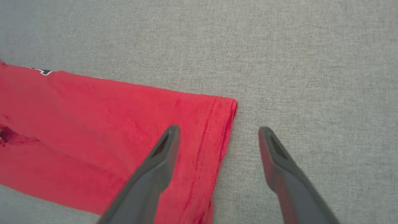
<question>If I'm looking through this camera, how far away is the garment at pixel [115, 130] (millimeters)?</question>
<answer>Somewhere near 198 mm.</answer>
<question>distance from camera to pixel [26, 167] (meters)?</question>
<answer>I'd say 0.23 m.</answer>
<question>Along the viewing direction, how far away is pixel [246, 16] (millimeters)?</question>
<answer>Pixel [246, 16] sits about 201 mm away.</answer>
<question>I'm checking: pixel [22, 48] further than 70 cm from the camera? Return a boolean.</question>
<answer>false</answer>
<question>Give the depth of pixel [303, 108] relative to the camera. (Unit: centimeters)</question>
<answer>About 16 cm.</answer>
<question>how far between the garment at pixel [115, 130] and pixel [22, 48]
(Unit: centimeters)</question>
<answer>About 24 cm, straight-line.</answer>
